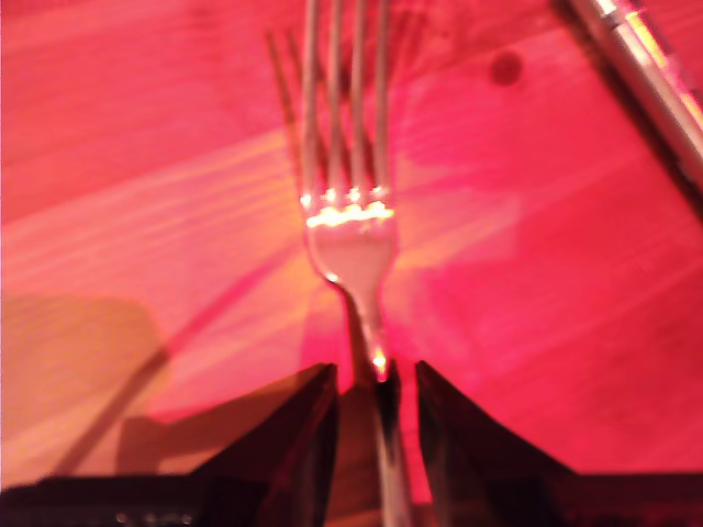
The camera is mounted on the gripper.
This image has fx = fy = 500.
Which is farther from the spot the photo was taken from, the surface at 468,365 or the surface at 2,233?
the surface at 468,365
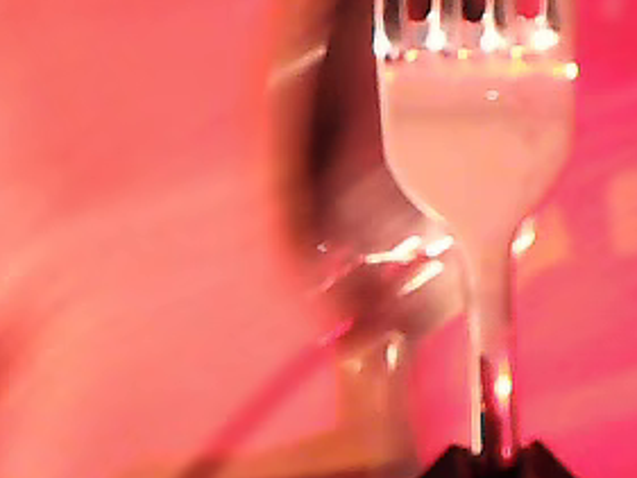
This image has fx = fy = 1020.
Which is farther from the spot the photo was taken from, the surface at 202,322 or the metallic fork at 477,127?
the surface at 202,322
